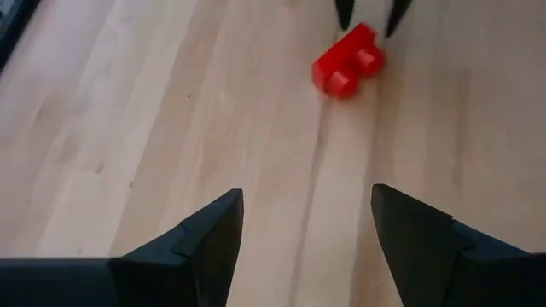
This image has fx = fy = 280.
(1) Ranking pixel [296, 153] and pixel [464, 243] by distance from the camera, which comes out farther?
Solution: Pixel [296, 153].
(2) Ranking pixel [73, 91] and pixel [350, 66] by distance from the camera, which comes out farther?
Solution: Pixel [73, 91].
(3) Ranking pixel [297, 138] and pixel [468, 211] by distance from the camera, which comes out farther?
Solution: Pixel [297, 138].
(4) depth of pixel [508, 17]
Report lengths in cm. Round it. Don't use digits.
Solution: Twenty-six centimetres.
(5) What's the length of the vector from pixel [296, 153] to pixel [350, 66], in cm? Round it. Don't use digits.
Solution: Ten centimetres.
